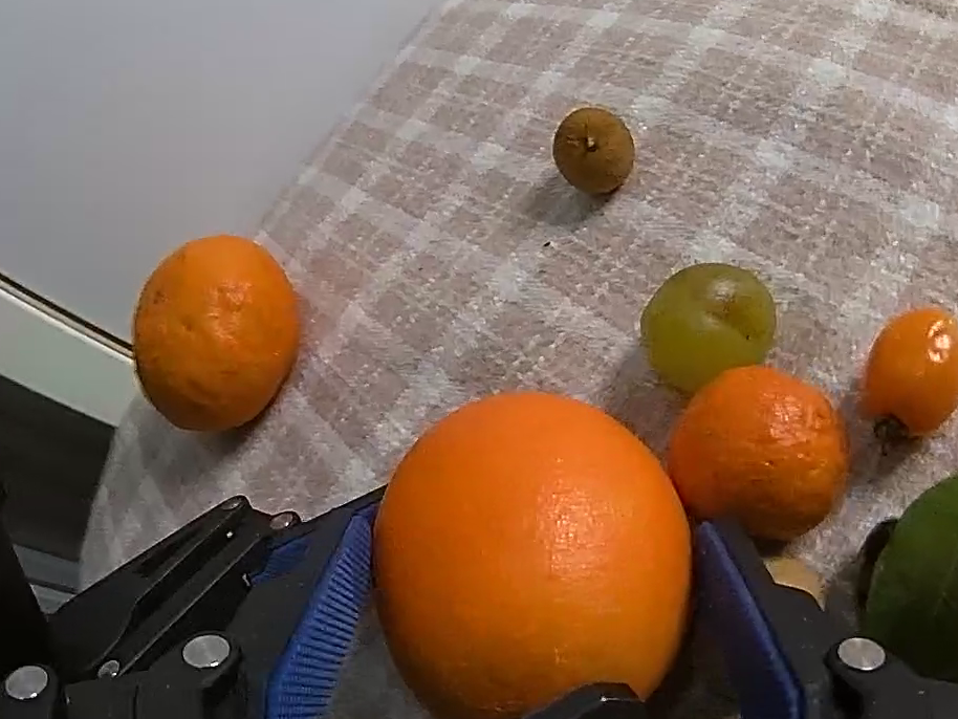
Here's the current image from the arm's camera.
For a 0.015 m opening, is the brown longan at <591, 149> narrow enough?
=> No
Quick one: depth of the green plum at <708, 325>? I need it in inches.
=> 5.6
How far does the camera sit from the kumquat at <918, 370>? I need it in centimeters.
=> 11.8
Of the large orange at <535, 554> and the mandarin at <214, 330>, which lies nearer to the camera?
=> large orange
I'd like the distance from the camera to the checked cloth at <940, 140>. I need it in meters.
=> 0.151
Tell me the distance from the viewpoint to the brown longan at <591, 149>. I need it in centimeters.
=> 18.4
